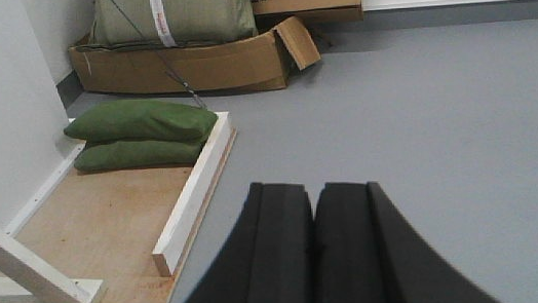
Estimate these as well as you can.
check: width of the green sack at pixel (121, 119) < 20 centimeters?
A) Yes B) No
A
